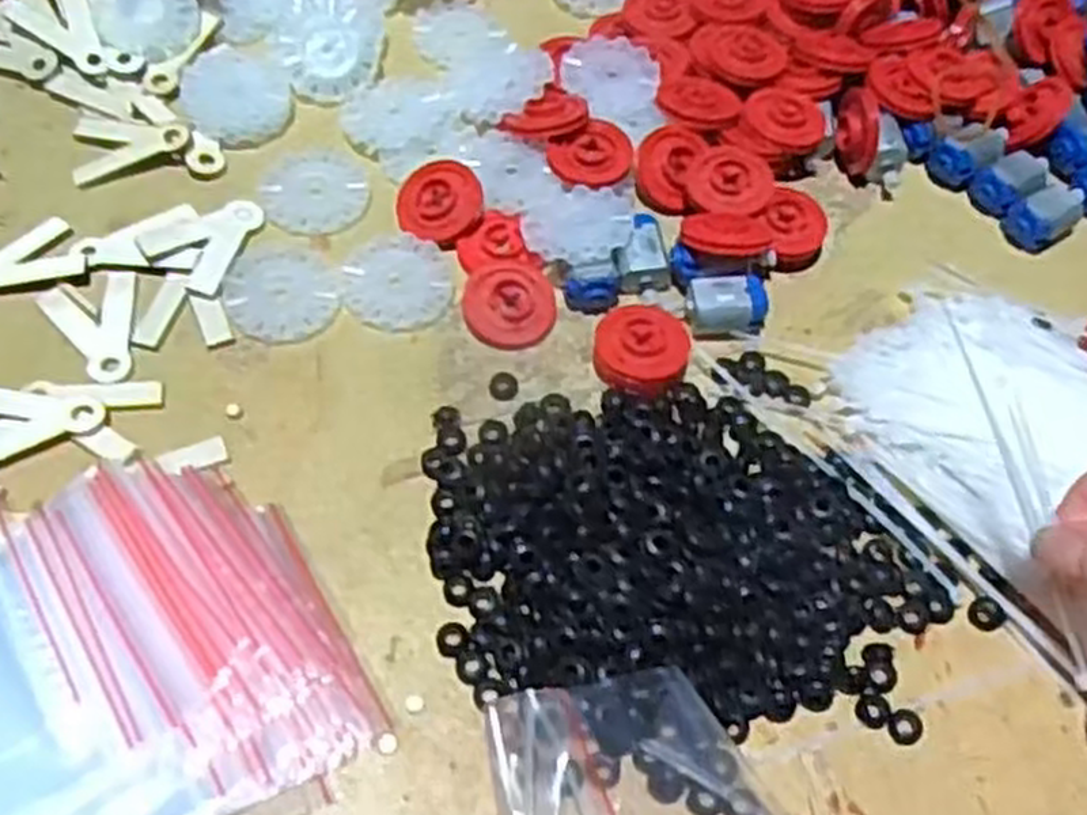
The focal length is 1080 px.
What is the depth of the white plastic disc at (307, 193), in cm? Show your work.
Opposite edges: (258, 193), (371, 193)
Real size ≈ 4.2 cm
Size in the image = 371 − 258 = 113 px
Distance = focal length × real size / size in the image = 1080 × 4.2 / 113 = 40.1 cm
